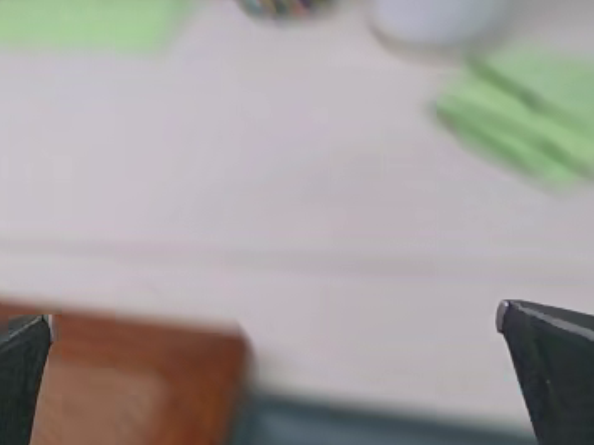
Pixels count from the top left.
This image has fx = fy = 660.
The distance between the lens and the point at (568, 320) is 0.089 m.
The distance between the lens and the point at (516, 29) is 0.380 m.
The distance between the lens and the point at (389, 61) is 0.358 m.
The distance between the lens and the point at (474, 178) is 0.282 m.
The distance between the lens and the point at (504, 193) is 0.274 m.
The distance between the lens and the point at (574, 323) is 0.088 m.
